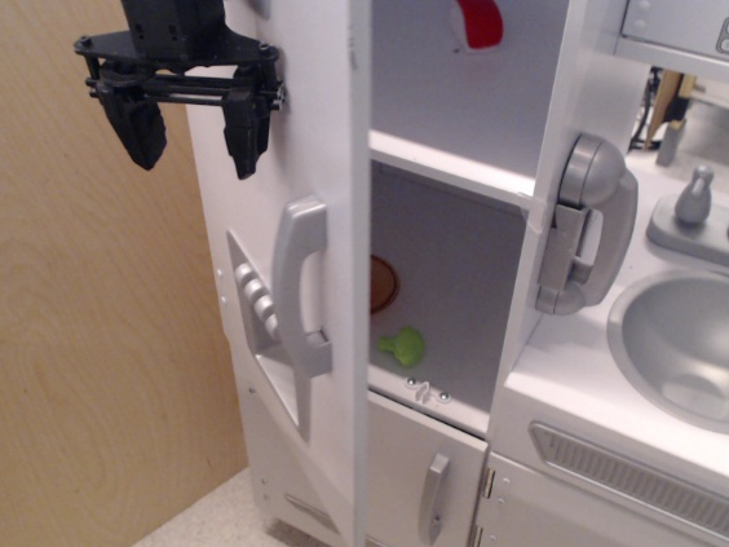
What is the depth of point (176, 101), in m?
0.386
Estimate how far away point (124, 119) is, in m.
0.391
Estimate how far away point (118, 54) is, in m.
0.368
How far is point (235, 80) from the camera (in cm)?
36.6
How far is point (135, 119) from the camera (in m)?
0.394
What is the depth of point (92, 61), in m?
0.383
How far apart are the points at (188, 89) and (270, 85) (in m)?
0.042
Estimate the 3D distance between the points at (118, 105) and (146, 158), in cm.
3.5
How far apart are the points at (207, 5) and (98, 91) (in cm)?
6.7
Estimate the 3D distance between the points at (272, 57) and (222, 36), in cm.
3.2
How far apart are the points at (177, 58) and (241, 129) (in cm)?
4.3
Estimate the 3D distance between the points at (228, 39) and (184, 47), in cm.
2.6
